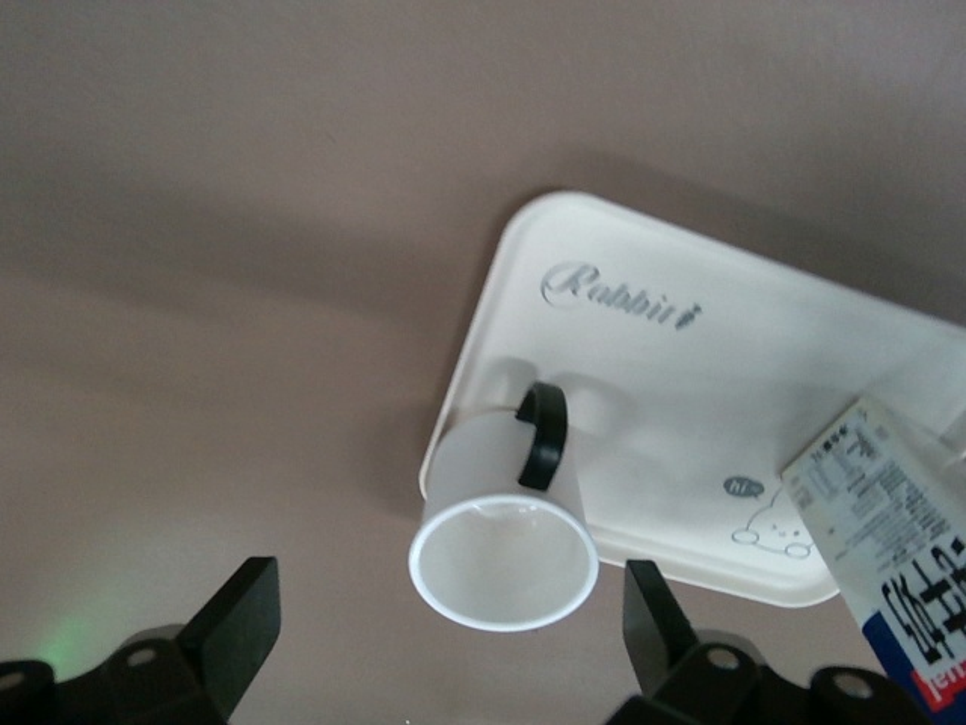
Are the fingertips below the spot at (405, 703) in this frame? no
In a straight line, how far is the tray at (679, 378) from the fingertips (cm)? roughly 22 centimeters
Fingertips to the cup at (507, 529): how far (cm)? roughly 21 centimeters
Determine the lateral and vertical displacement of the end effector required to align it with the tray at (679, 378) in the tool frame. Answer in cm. right: 12 centimeters, up: 4 centimeters
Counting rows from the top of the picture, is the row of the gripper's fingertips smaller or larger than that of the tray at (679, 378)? larger
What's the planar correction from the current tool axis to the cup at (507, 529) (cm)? right: 2 centimeters, down: 6 centimeters
